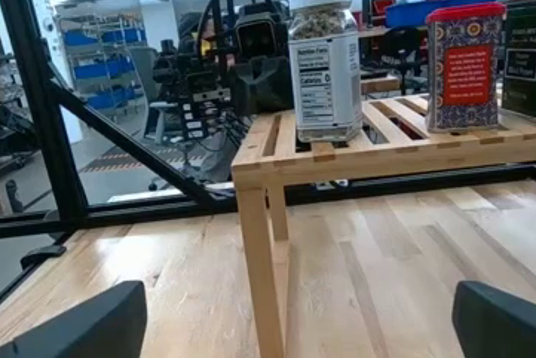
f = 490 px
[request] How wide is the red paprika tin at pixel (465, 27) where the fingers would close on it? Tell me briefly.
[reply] Roughly 1.6 inches.
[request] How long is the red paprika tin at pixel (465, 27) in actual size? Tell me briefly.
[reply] Somewhere around 3.1 inches.
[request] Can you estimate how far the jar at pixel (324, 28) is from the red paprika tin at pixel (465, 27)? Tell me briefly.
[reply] 3.7 inches or so.
